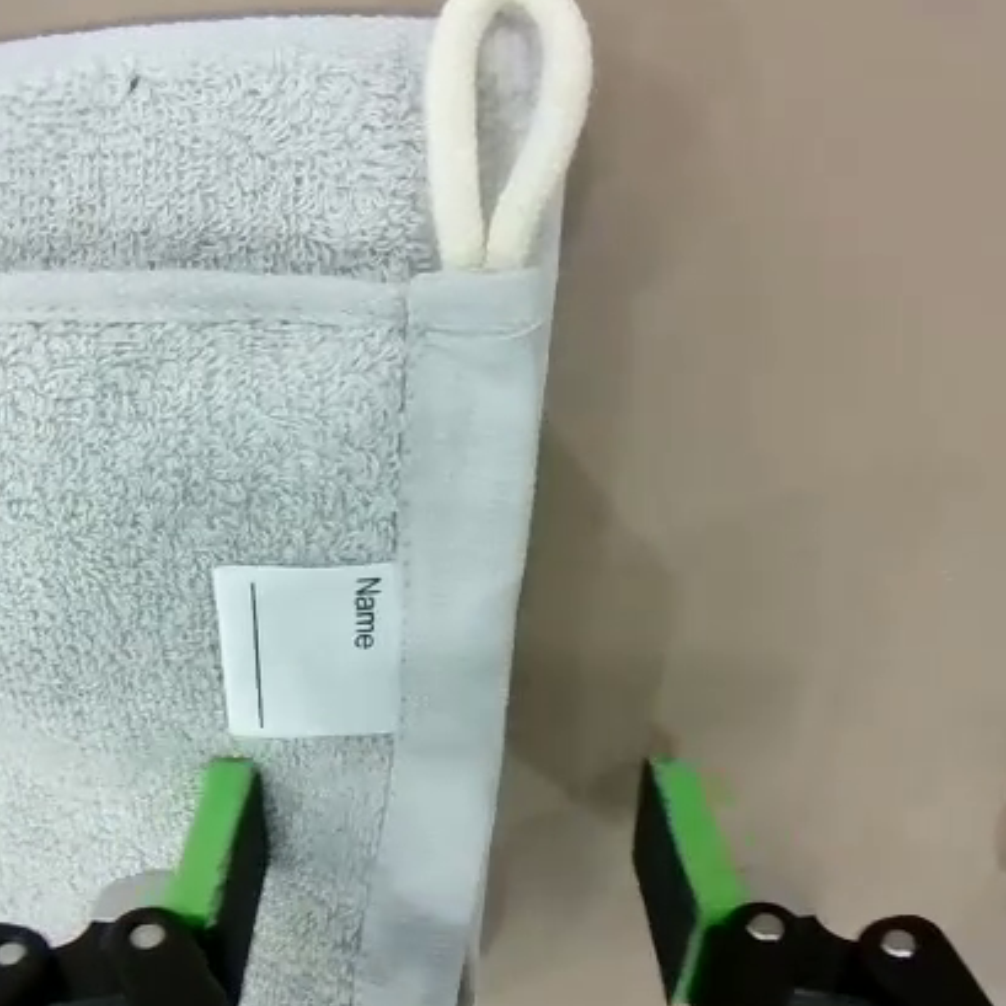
Query: narrower than 1.6 inches, the white label at (306, 650)? True or false?
Result: True
Query: What's the distance from my viewpoint to the white label at (306, 650)? No need to be exact. Write numbers in words.
Result: Five inches
